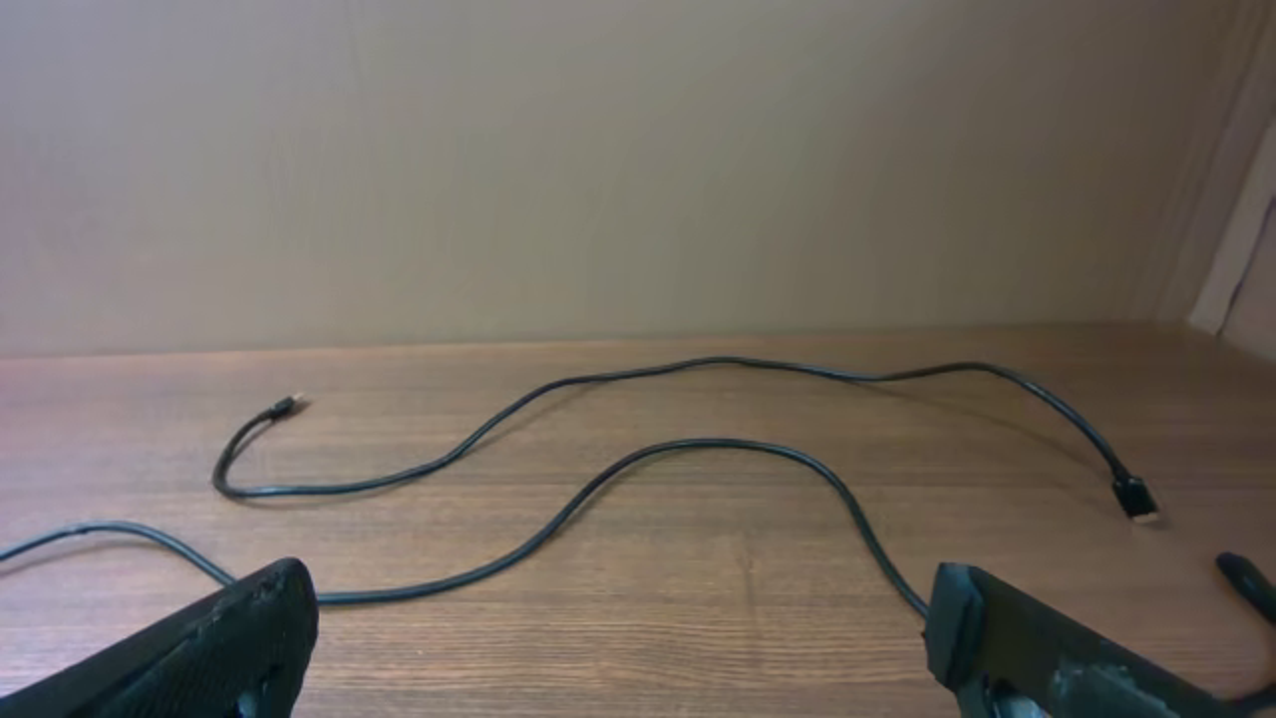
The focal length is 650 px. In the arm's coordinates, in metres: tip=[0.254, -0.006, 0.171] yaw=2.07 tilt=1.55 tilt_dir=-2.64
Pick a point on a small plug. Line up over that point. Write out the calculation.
Small plug: pixel (1131, 491)
Going straight down, the gripper lands: below the picture
Gap right in the picture ~ 0.282 m
Gap up in the picture ~ 0.230 m
Picture right, in the arm's axes = (cos(yaw), sin(yaw)) = (cos(2.07), sin(2.07)) = (-0.479, 0.878)
Picture up, in the arm's axes = (-sin(yaw), cos(yaw)) = (-0.878, -0.479)
Move = gap right * picture right + gap up * picture up = 0.282 * (-0.479, 0.878) + 0.230 * (-0.878, -0.479) = (-0.337, 0.137) m
New position = tip + move = (0.254, -0.006) + (-0.337, 0.137) = (-0.083, 0.131) m
Length of the move = sqrt((-0.337)**2 + 0.137**2) = 0.364 m
Already lined up (within 0.02 m)? 0.364 >= 0.02, so no
